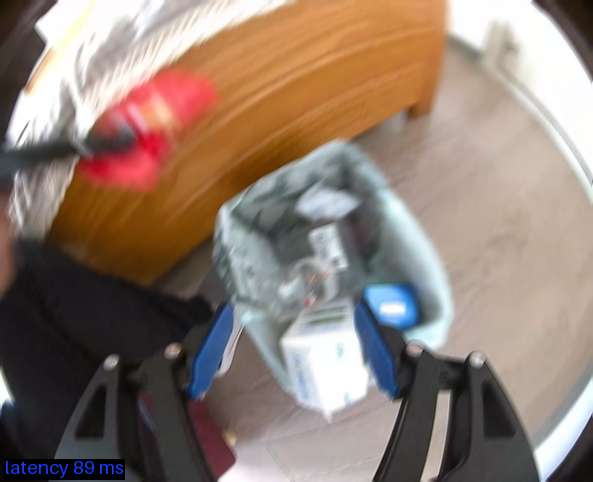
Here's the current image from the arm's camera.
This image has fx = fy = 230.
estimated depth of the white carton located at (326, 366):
0.166 m
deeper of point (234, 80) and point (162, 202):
point (162, 202)
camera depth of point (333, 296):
0.286 m
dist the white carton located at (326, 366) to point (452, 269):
0.335 m
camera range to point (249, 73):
0.197 m
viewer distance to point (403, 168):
0.426 m
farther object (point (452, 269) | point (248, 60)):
point (452, 269)
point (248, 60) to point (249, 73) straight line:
0.018 m
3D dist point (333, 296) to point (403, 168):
0.323 m
